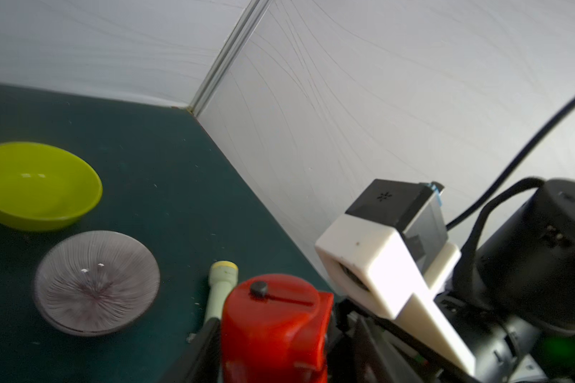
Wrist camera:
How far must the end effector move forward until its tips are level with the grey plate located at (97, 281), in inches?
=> approximately 6.1 in
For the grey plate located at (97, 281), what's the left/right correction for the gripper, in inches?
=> 9.1 in to the left
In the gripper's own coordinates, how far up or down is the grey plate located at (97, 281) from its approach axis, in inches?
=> 5.2 in down
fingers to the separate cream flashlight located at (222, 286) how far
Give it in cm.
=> approximately 32.4 cm
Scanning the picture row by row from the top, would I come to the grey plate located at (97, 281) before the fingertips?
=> yes
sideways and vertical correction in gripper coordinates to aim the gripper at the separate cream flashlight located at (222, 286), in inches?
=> 4.2 in to the left; 8.3 in down
